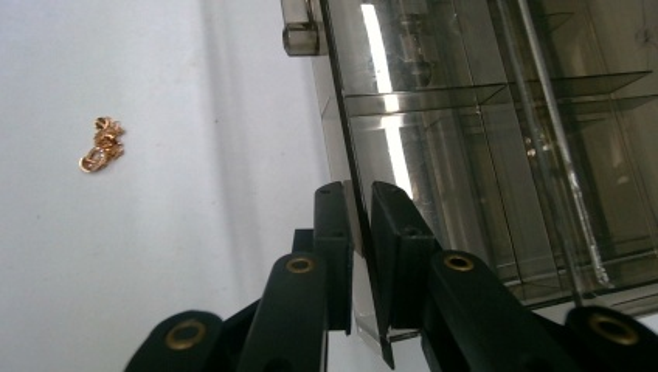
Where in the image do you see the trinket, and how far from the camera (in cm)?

101,144, 17.7 cm

